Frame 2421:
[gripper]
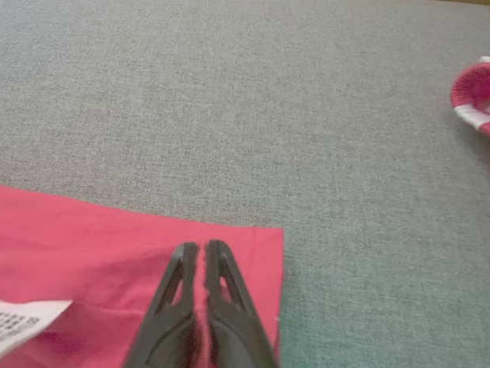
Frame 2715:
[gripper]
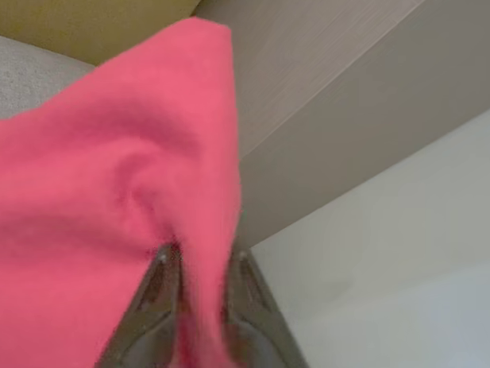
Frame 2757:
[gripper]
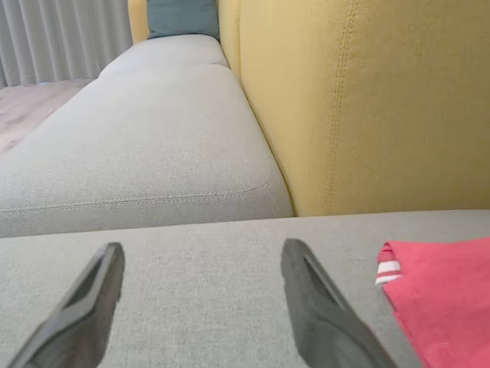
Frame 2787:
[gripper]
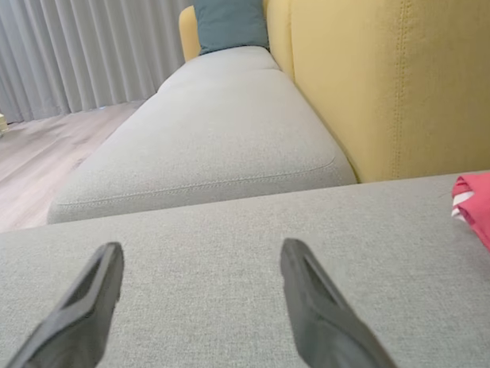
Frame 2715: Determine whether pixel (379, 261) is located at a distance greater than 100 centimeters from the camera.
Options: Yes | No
No

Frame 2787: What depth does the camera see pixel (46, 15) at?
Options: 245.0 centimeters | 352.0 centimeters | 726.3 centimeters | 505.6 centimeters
352.0 centimeters

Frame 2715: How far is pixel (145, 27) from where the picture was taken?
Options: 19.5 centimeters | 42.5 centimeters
42.5 centimeters

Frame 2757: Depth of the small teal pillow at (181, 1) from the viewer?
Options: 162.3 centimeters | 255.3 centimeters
255.3 centimeters

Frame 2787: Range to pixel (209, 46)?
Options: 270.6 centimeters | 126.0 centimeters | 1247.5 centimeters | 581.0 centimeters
270.6 centimeters

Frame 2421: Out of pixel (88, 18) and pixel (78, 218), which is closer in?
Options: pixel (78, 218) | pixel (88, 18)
pixel (78, 218)

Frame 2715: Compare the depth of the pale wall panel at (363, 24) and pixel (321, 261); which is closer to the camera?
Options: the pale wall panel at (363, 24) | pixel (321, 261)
the pale wall panel at (363, 24)

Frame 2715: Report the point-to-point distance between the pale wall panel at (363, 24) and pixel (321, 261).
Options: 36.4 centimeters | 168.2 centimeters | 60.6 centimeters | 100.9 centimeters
36.4 centimeters

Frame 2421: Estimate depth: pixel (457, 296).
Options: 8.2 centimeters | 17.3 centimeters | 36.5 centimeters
17.3 centimeters

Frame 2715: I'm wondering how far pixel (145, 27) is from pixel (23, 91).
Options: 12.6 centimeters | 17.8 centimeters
17.8 centimeters

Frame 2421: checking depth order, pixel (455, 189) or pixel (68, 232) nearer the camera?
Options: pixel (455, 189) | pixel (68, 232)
pixel (68, 232)

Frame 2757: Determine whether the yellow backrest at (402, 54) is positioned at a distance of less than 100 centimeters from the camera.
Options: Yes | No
Yes

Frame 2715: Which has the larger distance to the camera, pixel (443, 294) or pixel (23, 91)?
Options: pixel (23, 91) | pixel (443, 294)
pixel (443, 294)

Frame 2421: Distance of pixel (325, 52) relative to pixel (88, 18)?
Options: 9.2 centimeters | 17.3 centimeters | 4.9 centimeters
17.3 centimeters

